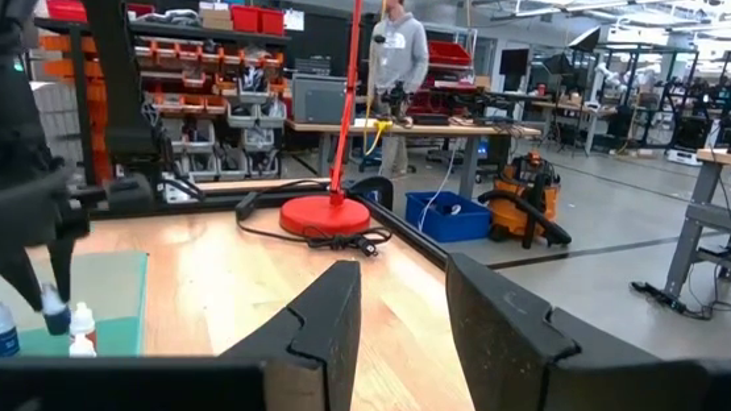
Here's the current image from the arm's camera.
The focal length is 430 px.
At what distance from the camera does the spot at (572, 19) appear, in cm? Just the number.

539.8

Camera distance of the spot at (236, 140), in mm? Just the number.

2295

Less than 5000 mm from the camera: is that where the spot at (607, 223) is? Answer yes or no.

yes

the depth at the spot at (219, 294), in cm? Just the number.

46.5

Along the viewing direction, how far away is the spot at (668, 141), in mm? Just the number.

5203

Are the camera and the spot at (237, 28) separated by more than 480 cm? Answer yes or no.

no

